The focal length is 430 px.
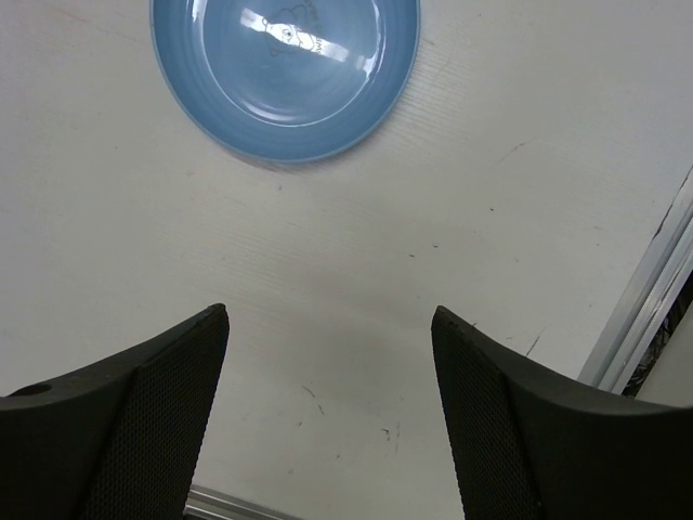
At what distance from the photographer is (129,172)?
1.192ft

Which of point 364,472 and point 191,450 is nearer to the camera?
point 191,450

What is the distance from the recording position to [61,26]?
33.8 centimetres

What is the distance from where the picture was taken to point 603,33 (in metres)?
0.331

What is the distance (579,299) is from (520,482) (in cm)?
35.6

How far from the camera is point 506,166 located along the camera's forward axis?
35.6cm

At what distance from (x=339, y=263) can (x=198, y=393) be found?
263 millimetres

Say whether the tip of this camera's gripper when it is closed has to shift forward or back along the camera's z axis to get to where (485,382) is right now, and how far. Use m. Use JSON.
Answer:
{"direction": "back", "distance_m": 0.057}

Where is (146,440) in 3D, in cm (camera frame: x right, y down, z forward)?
(-4.3, 3.7, 9.0)

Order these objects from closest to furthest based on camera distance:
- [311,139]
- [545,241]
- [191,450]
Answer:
[191,450] → [311,139] → [545,241]

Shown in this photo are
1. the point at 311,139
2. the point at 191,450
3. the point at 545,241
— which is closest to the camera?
the point at 191,450

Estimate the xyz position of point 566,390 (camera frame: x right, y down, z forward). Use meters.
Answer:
(0.040, 0.023, 0.077)

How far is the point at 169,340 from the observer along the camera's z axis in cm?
10.6

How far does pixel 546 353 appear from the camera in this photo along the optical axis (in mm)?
394

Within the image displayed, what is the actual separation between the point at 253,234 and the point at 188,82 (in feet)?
0.432

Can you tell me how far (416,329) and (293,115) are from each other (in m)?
0.216

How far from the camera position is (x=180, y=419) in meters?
0.107

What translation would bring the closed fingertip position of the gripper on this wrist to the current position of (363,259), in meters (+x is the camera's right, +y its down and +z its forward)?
(0.021, -0.023, 0.228)

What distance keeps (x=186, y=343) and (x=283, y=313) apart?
28.1cm

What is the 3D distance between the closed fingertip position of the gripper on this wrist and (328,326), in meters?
0.246

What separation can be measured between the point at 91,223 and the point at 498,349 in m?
0.385

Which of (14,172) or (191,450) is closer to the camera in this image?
(191,450)

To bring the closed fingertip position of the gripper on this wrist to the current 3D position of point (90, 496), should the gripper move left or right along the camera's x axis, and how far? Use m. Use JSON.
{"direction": "left", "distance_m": 0.038}

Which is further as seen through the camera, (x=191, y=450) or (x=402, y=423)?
(x=402, y=423)

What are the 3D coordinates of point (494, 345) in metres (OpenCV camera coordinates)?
(0.036, 0.019, 0.104)

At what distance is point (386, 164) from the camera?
0.358 m

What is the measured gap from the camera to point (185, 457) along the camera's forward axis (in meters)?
0.112
